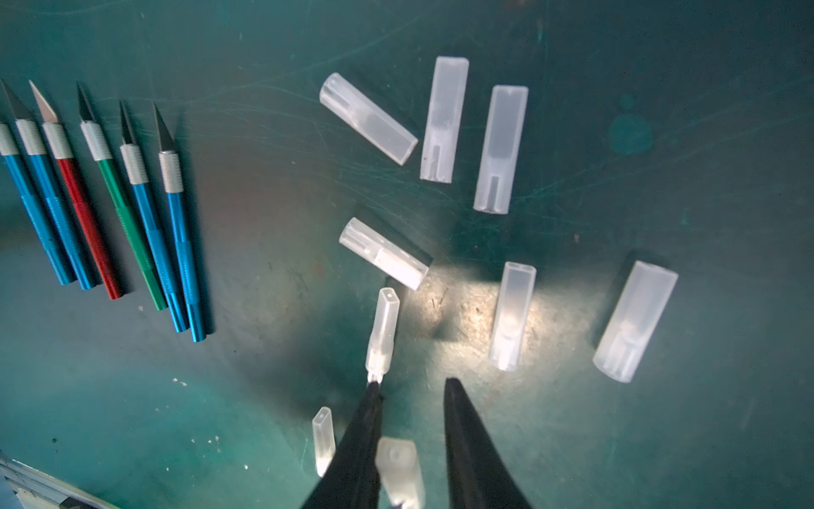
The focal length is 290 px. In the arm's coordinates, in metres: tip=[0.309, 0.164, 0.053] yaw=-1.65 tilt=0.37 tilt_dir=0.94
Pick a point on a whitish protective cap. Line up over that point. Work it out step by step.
Whitish protective cap: at (651, 281)
Going straight down, the gripper lands at: (438, 328)
Error right in the picture: about 0.075 m
Error up in the picture: about 0.035 m
Picture right, in the arm's axes = (cos(yaw), sin(yaw)) = (cos(-1.65), sin(-1.65)) = (-0.079, -0.997)
Picture up, in the arm's axes = (-sin(yaw), cos(yaw)) = (0.997, -0.079)
Move = error right * picture right + error up * picture up = 0.075 * (-0.079, -0.997) + 0.035 * (0.997, -0.079) = (0.029, -0.078) m
Goal = tip + move = (0.309, 0.164) + (0.029, -0.078) = (0.338, 0.086) m
Distance to move = sqrt(0.029^2 + (-0.078)^2) = 0.083 m
Lined up to begin with (within 0.02 m)? 0.083 >= 0.02, so no
